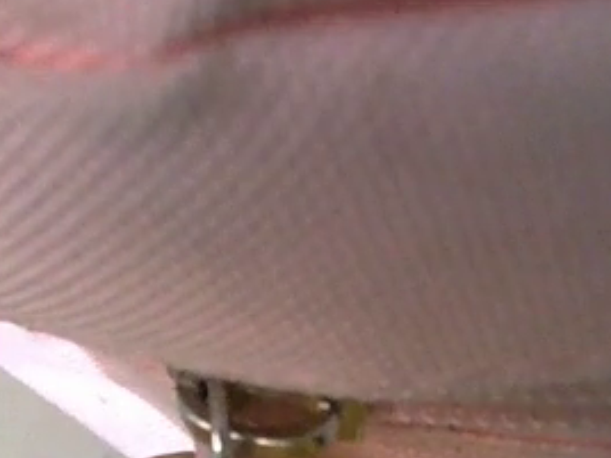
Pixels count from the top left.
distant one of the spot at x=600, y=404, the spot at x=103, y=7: The spot at x=600, y=404.
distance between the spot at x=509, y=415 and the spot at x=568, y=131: 30 mm.
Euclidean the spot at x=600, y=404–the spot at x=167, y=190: 43 mm.
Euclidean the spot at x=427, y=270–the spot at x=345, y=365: 11 mm.
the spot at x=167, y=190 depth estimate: 65 mm.
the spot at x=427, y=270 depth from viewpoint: 69 mm.
